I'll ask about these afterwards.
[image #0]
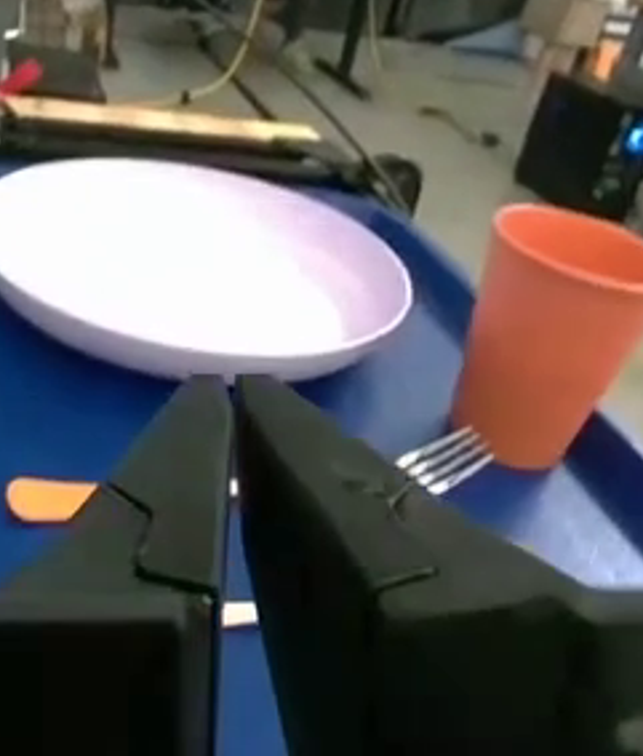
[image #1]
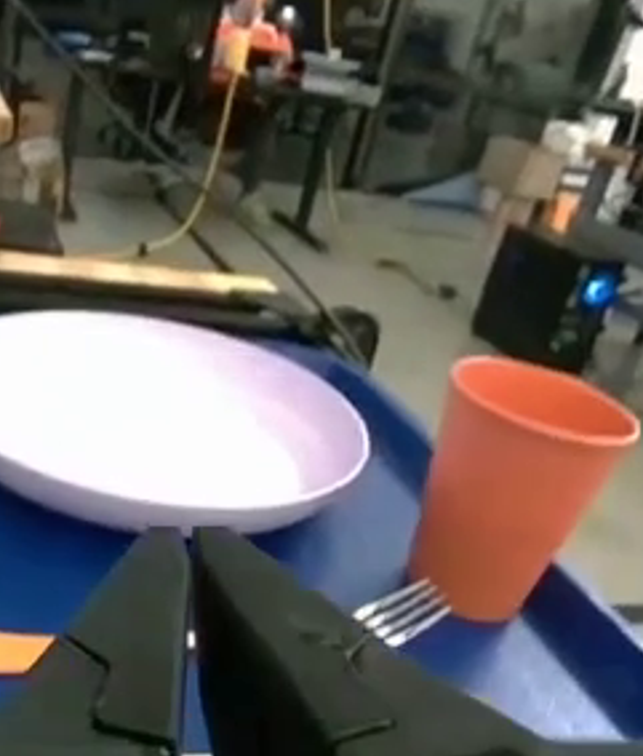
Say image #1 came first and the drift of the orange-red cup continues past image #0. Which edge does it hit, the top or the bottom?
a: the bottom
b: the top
b
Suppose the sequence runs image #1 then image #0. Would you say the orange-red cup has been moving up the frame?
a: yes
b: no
a
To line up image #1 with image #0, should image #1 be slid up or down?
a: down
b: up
b
